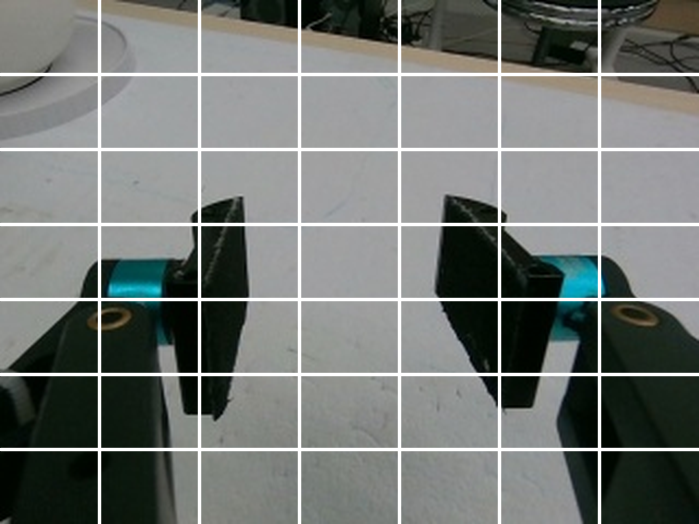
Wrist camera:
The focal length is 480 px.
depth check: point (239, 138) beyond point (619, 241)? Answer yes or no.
yes
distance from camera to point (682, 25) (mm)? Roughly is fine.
2137
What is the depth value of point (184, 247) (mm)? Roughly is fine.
220
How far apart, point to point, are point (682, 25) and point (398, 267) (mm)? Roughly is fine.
2567
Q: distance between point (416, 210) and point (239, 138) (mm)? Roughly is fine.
118
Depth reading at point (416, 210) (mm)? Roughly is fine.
248
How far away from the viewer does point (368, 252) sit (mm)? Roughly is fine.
226
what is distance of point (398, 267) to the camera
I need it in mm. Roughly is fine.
221
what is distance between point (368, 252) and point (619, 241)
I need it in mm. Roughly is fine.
123
